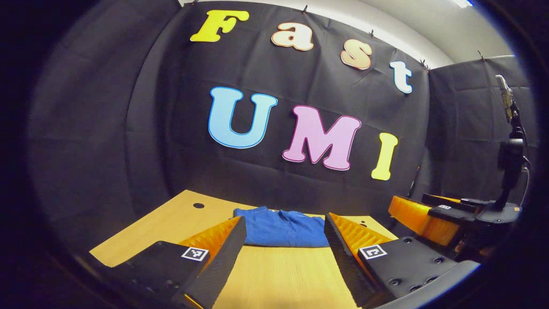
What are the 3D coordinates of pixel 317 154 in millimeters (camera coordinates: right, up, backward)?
(215, -1, -829)

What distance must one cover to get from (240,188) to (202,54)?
0.83 m

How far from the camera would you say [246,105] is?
0.78 m

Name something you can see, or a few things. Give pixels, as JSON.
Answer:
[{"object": "blue garment", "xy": [280, 227]}, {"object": "wooden table", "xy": [283, 285]}]

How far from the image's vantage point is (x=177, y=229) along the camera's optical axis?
1.602 feet

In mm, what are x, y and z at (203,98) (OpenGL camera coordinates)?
(-353, 310, -754)

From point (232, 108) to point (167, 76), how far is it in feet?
1.48

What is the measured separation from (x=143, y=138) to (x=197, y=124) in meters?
0.34

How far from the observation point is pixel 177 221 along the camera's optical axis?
540 millimetres

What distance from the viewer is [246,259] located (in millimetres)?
411

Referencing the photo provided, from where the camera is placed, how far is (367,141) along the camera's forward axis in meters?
0.80

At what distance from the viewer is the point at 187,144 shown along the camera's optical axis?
797mm

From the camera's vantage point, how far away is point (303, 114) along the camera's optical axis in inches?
31.05

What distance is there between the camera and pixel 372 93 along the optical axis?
777 millimetres

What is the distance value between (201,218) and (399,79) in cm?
131.3
